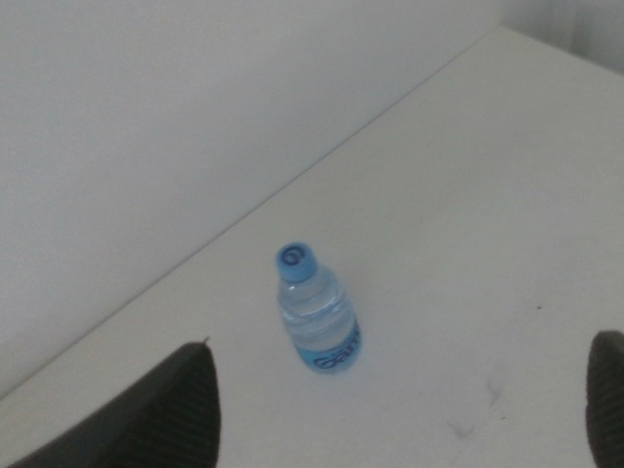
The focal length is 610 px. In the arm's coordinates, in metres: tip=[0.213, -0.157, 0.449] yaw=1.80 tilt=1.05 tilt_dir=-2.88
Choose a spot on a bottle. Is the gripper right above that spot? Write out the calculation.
Bottle: pixel (318, 314)
Going straight down, the gripper lands: below the image
Gap right in the image ≈ -0.085 m
Gap up in the image ≈ 0.219 m
Image right, in the arm's axes = (cos(yaw), sin(yaw)) = (cos(1.80), sin(1.80)) = (-0.227, 0.974)
Image up, in the arm's axes = (-sin(yaw), cos(yaw)) = (-0.974, -0.227)
Move = gap right × image right + gap up × image up = -0.085 × (-0.227, 0.974) + 0.219 × (-0.974, -0.227) = (-0.194, -0.133) m
Target = tip + move = (0.213, -0.157) + (-0.194, -0.133) = (0.019, -0.290) m
Distance to move = √((-0.194)² + (-0.133)²) = 0.235 m
Lined up (within 0.02 m)? 0.235 ≥ 0.02, so no
